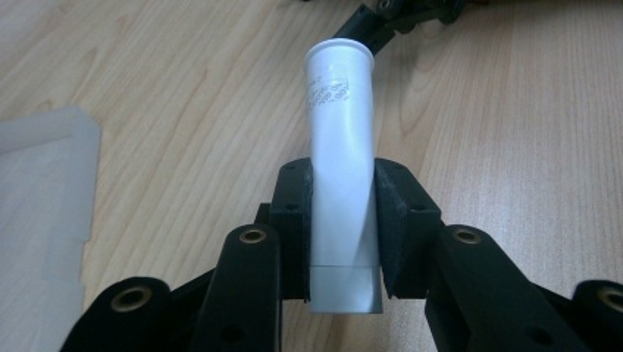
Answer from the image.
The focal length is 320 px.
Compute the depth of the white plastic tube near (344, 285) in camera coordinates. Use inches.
roughly 3.4 inches
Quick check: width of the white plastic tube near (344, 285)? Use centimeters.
roughly 1.8 centimeters
